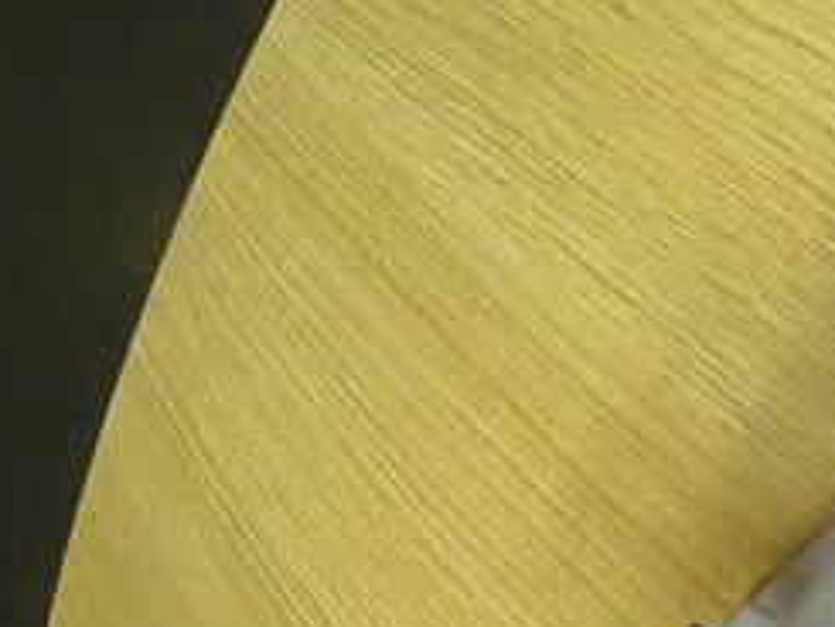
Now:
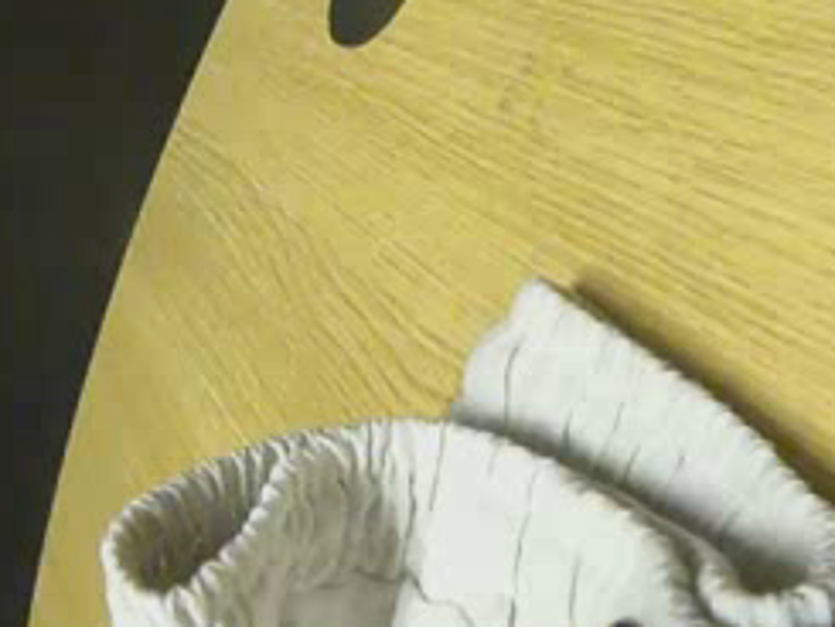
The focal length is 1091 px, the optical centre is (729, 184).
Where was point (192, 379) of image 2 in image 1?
[438, 145]
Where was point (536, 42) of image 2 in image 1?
out of view
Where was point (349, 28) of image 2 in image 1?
out of view
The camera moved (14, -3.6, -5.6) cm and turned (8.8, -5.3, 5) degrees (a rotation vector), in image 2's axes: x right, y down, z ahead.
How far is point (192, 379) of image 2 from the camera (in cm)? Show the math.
In image 1: (438, 145)
Lens distortion: too large to triangulate
Depth by eye ~ 34.3 cm
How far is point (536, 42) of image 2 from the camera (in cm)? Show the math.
In image 1: out of view, so can't triangulate
Depth by eye ~ 25.7 cm
